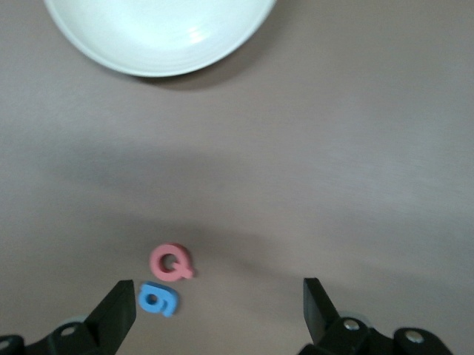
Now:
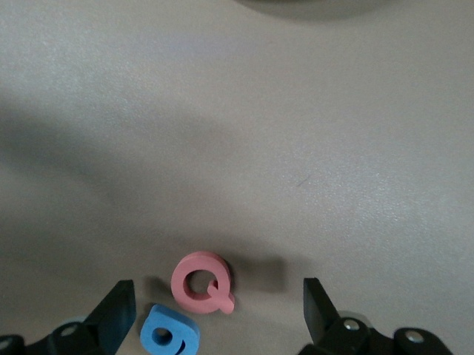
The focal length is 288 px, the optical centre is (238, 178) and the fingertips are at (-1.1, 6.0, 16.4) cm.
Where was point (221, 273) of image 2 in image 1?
[180, 255]
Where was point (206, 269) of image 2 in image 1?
[171, 253]
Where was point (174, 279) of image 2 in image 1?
[151, 262]
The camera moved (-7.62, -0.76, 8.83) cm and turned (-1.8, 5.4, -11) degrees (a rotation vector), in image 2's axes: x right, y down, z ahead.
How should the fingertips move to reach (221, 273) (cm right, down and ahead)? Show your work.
Same point in image 1: (180, 255)
Lens distortion: small
Without the rotation = (180, 255) rotated by (1.8, -5.4, 11) degrees = (139, 232)
Parallax in x = 139 - 221 = -82 px
Pixels from centre = 139 - 238 = -99 px
Depth = (focal length · move right - pixels from centre · move ahead) / parallax = (288 · (-7.62) - (-99) · 8.83) / (-82) = (-2194.56 - (-874.17)) / (-82) = -1320.39 / (-82) = 16.1 cm
Right of the camera = (x - centre x) · depth / focal length = (221 - 238) · 16.1 / 288 = -1.0 cm
Down from the camera = (y - centre y) · depth / focal length = (273 - 178) · 16.1 / 288 = 5.3 cm
From the fingertips = (right, down, depth) - fingertips = (-1.0, 5.3, 16.1) - (-1.1, 6.0, 16.4) = (0.1, -0.7, -0.3) cm
Would the fingertips close on that exact spot? yes
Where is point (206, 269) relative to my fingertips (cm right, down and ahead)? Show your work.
Same point in image 1: (171, 253)
Lens distortion: small
Without the rotation = (171, 253) rotated by (1.8, -5.4, 11) degrees = (130, 228)
Parallax in x = 130 - 206 = -76 px
Pixels from centre = 130 - 238 = -108 px
Depth = (focal length · move right - pixels from centre · move ahead) / parallax = (288 · (-7.62) - (-108) · 8.83) / (-76) = (-2194.56 - (-953.64)) / (-76) = -1240.92 / (-76) = 16.3 cm
Right of the camera = (x - centre x) · depth / focal length = (206 - 238) · 16.3 / 288 = -1.8 cm
Down from the camera = (y - centre y) · depth / focal length = (269 - 178) · 16.3 / 288 = 5.2 cm
From the fingertips = (right, down, depth) - fingertips = (-1.8, 5.2, 16.3) - (-1.1, 6.0, 16.4) = (-0.7, -0.8, -0.1) cm
Would the fingertips close on that exact spot? yes
